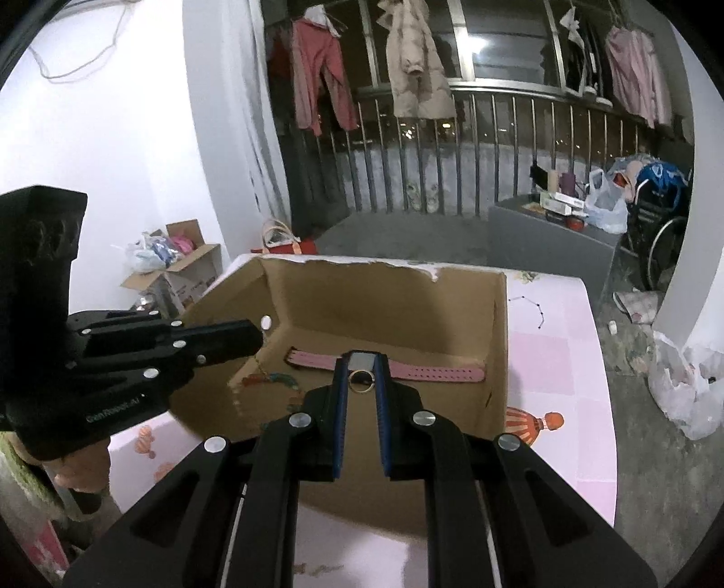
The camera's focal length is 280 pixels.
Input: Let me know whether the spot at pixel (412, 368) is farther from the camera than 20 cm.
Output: Yes.
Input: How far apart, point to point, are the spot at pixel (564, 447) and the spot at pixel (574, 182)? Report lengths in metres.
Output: Around 1.155 m, point to point.
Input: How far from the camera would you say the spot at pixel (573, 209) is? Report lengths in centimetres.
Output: It's about 77.5 cm away.
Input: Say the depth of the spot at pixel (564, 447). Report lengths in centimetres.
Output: The camera is 17.9 cm from the spot at pixel (564, 447).
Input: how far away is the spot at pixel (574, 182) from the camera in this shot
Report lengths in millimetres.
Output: It's roughly 828 mm from the lens.
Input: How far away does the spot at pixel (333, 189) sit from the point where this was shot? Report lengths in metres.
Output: It's 2.434 m away.
